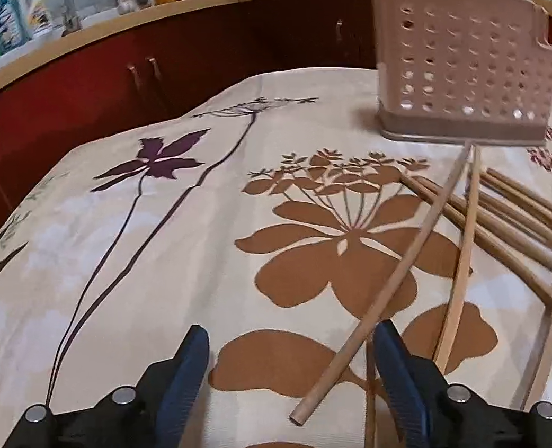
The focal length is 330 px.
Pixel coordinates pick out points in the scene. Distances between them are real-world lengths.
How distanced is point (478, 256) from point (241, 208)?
0.501 feet

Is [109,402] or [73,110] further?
[73,110]

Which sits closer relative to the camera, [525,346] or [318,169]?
[525,346]

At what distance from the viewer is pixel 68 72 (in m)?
0.512

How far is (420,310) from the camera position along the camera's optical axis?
0.451 feet

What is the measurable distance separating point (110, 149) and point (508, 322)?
43.6 cm

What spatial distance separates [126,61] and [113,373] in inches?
27.83

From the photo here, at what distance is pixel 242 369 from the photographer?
0.423ft

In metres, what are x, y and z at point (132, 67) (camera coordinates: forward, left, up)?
(0.621, 0.325, 0.358)

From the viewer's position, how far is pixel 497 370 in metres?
0.105

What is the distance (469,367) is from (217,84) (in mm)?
925

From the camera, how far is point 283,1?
753mm

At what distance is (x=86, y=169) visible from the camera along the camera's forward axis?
1.115 feet

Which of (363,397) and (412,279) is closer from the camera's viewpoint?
(363,397)

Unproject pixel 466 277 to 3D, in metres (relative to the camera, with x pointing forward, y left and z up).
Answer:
(0.142, -0.096, -0.026)

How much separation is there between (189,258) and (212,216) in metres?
0.039

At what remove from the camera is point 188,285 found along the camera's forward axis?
0.565 feet

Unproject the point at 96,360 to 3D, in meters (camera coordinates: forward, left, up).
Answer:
(0.139, 0.094, -0.068)

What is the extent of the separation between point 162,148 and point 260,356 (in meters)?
0.267

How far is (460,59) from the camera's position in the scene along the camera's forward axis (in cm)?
20.9

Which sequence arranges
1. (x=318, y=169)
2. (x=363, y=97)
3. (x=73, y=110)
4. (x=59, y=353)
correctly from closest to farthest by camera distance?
(x=59, y=353) → (x=318, y=169) → (x=363, y=97) → (x=73, y=110)

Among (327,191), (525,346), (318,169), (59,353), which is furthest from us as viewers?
(318,169)

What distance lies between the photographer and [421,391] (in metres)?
0.072
